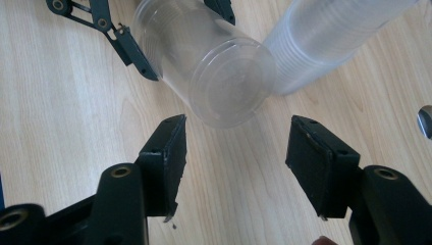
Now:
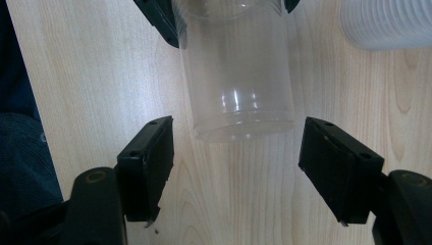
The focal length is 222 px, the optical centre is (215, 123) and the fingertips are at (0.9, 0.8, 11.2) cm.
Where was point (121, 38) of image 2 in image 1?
[90, 114]
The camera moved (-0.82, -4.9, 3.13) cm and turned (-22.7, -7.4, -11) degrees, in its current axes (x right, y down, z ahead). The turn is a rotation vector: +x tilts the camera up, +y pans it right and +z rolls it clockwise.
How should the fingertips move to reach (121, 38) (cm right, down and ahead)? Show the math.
In image 1: (90, 114)
Lens distortion: small
Without the rotation = (90, 114) rotated by (22.7, 7.4, 11) degrees = (126, 0)
Shift in y = 0 − 38 = -38 px
Pixels from centre = 0 − 123 = -123 px
Depth = (focal length × move down − pixels from centre × move ahead) ÷ shift = (222 × (-4.9) − (-123) × 3.13) ÷ (-38) = (-1087.8 − (-384.99)) ÷ (-38) = -702.81 ÷ (-38) = 18.5 cm
Right of the camera = (x − centre x) × depth ÷ focal length = (121 − 215) × 18.5 ÷ 222 = -7.8 cm
Down from the camera = (y − centre y) × depth ÷ focal length = (38 − 123) × 18.5 ÷ 222 = -7.1 cm
Offset = (right, down, depth) − fingertips = (-7.8, -7.1, 18.5) − (0.9, 0.8, 11.2) = (-8.7, -7.9, 7.3) cm
If I closed now, would that point be between the fingertips? no
